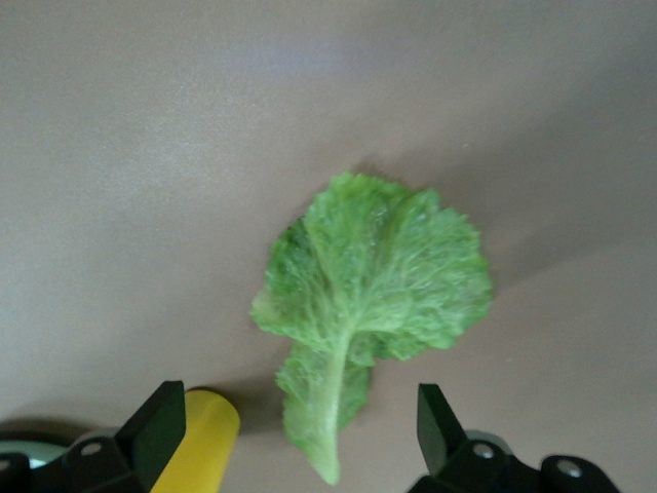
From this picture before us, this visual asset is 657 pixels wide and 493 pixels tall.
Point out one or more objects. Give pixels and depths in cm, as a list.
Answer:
- yellow squeeze bottle (204, 443): 22.7 cm
- ruffled green lettuce leaf (375, 278): 19.8 cm

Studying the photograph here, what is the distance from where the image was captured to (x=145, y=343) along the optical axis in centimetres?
24.7

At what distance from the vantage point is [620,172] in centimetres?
18.8

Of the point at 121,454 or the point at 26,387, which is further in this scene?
the point at 26,387

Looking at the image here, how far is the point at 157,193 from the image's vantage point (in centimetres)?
20.7

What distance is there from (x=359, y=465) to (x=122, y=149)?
0.826 feet

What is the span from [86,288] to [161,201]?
3.05 inches

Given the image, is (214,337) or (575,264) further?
(214,337)

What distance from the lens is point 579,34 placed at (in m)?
0.166

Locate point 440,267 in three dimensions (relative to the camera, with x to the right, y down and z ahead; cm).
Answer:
(5.6, 1.0, 20.3)

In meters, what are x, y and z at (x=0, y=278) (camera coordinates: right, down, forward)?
(-0.197, 0.018, 0.235)

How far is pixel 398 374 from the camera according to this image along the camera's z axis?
0.245 meters

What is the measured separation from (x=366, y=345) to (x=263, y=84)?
145 millimetres

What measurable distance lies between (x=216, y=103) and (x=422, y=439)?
168 millimetres

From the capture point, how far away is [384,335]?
229 millimetres

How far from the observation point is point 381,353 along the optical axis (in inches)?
9.31

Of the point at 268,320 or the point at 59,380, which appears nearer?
the point at 268,320

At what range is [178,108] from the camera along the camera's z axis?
0.189m
